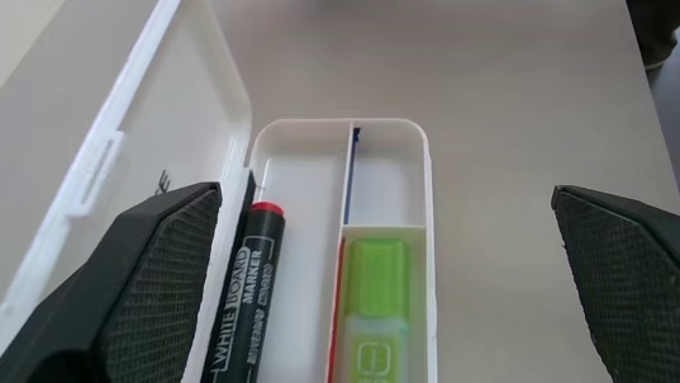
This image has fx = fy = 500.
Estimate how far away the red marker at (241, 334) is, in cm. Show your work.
Actual span ~ 1.7 cm
Edges: (215, 330), (263, 339)
Apparent span = sqrt((263 - 215)**2 + (339 - 330)**2) = 49 px
Depth = focal length * actual span / apparent span = 500 * 1.7 / 49 = 17.3 cm
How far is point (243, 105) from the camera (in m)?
0.241
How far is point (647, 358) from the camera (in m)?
0.071
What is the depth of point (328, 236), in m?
0.220
